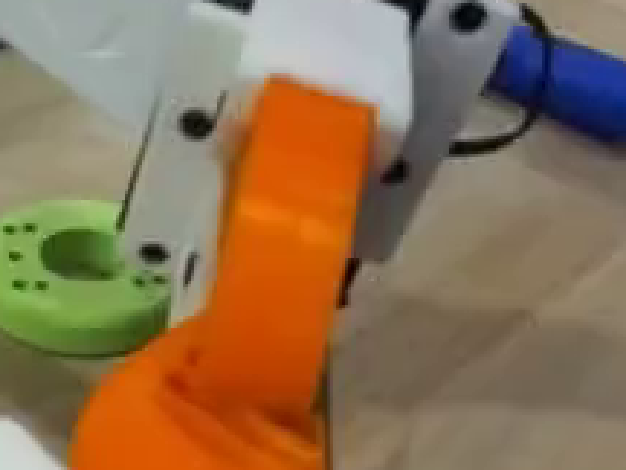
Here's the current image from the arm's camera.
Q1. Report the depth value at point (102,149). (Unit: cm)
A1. around 55 cm

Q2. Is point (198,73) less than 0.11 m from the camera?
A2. no

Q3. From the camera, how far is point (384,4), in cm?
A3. around 22 cm

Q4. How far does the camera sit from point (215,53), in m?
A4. around 0.24 m

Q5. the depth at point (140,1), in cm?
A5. around 27 cm

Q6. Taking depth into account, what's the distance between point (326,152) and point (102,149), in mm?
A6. around 397 mm

